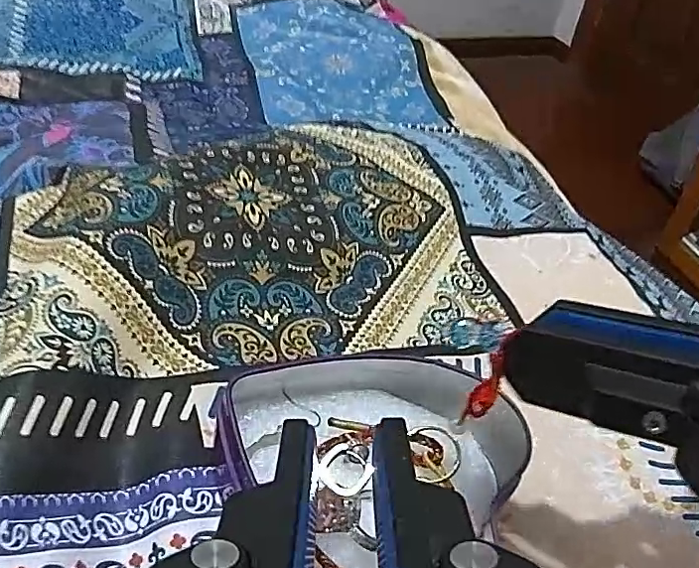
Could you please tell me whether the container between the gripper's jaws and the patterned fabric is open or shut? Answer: It is open.
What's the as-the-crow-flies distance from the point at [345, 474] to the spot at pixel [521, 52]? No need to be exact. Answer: 87 in
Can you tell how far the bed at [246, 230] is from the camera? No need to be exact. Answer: 10 in
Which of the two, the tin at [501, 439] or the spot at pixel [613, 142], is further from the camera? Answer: the spot at pixel [613, 142]
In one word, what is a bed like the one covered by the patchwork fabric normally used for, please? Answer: Sleeping
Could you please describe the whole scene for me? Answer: A purple-sided container with a pale interior holds some jewelry-like items and sits on a patchwork bedspread with paisley and floral patterns. Black gripper parts with blue edges reach in from the bottom and right, and a red tassel-like item hangs by the one on the right. A reddish-brown floor and part of a pale wall can be seen in the background.
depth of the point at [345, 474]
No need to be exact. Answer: 7 in
